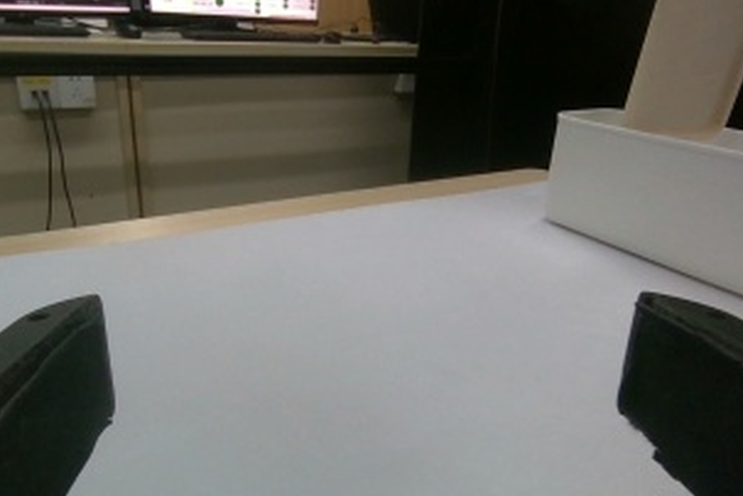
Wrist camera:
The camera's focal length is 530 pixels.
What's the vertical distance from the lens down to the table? It's 169mm up.
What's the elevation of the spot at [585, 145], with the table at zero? It's 74mm up.
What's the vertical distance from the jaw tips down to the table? The drop is 110mm.
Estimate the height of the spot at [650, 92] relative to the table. Its height is 116mm.
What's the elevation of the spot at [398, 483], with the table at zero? Its height is 0mm.
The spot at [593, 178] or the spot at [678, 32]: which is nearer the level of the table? The spot at [593, 178] is lower.
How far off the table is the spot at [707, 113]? Its height is 105mm.
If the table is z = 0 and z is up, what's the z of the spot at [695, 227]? It's 40mm up.
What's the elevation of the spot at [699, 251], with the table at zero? Its height is 23mm.
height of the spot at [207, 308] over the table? Its height is 0mm.
